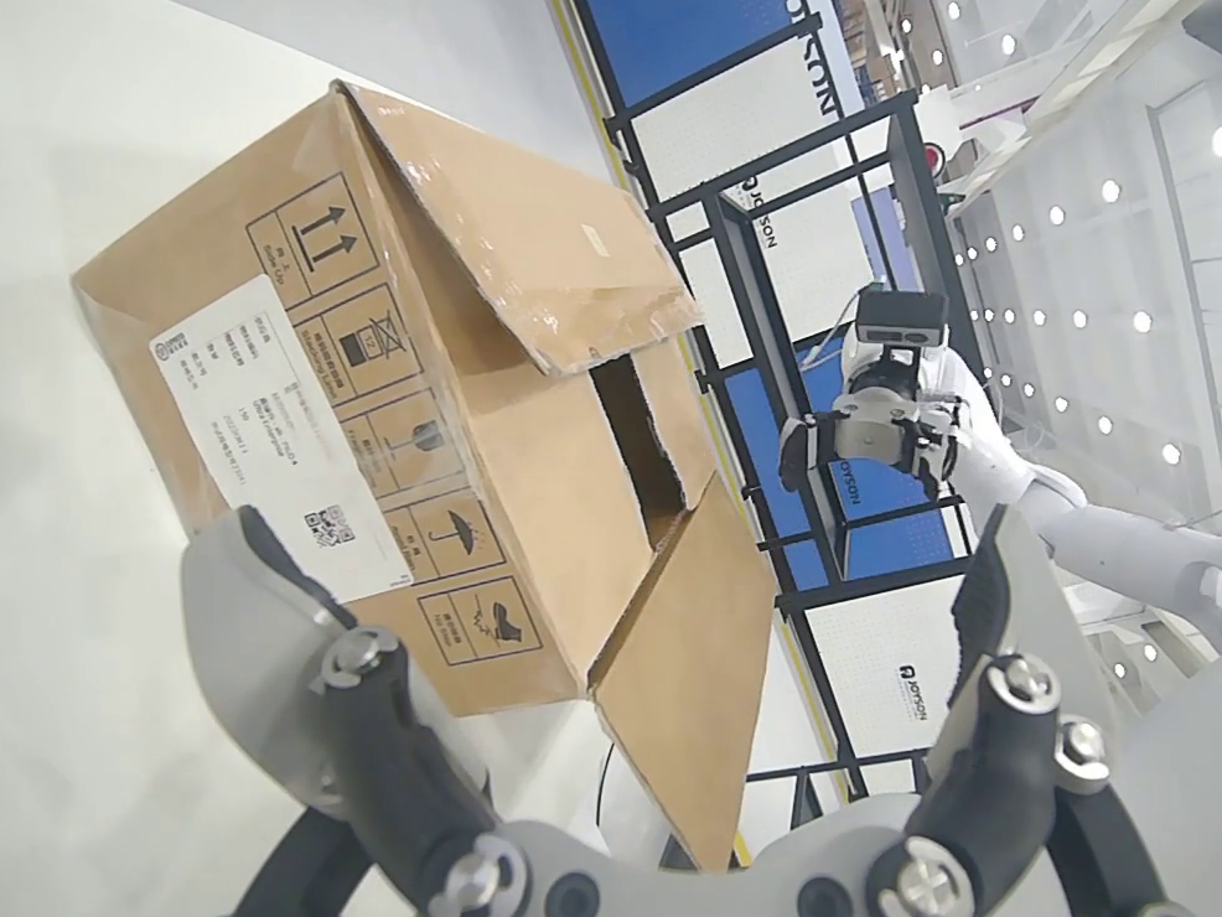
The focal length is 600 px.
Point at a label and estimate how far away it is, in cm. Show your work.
Location: (264, 428)
Endpoints: (207, 306), (347, 601)
Apparent size = sqrt((347 - 207)**2 + (601 - 306)**2) = 327 px
Physical size ~ 12.4 cm
Distance = focal length * physical size / apparent size = 600 * 12.4 / 327 = 22.8 cm
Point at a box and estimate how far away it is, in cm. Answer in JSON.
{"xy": [402, 332], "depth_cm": 20.1}
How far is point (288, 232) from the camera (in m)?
0.196
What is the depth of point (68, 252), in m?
0.224
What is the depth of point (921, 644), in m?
3.427
